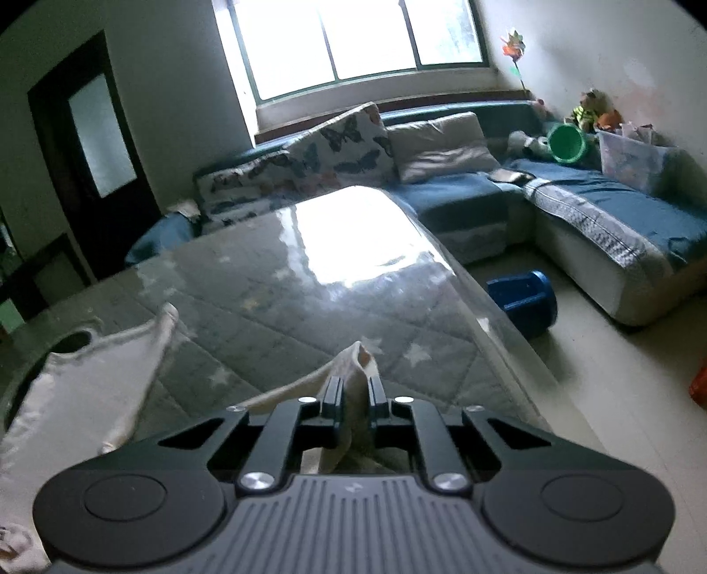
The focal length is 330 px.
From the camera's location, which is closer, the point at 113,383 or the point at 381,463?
the point at 381,463

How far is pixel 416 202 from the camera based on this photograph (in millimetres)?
1399

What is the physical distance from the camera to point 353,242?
41.0 cm

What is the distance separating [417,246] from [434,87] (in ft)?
8.50

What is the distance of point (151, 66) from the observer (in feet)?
4.45

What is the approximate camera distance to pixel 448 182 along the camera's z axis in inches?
59.37

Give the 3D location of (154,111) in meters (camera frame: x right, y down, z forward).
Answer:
(-1.308, -1.270, 1.542)

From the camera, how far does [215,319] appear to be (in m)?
0.34

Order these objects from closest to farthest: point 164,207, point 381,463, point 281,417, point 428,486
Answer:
point 428,486 < point 281,417 < point 381,463 < point 164,207

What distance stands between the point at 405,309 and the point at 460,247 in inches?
50.75

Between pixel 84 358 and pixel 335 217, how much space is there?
44.0cm

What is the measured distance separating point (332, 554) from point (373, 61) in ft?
9.74

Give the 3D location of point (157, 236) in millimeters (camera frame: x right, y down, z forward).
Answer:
(-933, -328, 1309)

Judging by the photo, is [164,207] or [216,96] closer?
[216,96]

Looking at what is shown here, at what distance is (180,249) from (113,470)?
0.64 meters

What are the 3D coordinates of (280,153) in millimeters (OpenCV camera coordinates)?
(-427, -869, 1681)

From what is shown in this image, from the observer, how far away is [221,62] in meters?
1.47

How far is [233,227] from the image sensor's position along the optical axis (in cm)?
59.9

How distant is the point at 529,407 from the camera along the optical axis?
6.80 inches

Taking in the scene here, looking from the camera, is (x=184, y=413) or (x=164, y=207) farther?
(x=164, y=207)

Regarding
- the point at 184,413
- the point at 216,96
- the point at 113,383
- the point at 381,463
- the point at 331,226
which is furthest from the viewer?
the point at 216,96

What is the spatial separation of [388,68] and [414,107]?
645 millimetres

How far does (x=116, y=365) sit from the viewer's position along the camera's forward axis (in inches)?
11.73
